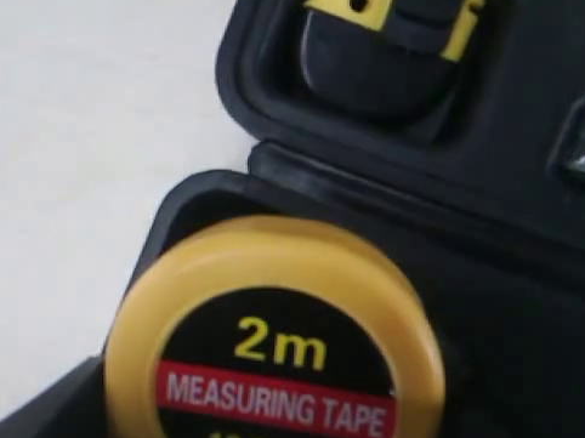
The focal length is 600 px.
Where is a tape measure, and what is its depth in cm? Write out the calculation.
Location: (277, 387)
Edges: (106, 359), (440, 407)
Span in the image = √((440 − 106)² + (407 − 359)²) = 337 px
Actual span ≈ 5.7 cm
Depth = focal length × actual span ÷ span in the image = 600 × 5.7 ÷ 337 = 10.1 cm
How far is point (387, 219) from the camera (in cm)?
12.3
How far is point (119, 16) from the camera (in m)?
0.17
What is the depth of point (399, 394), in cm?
9.7
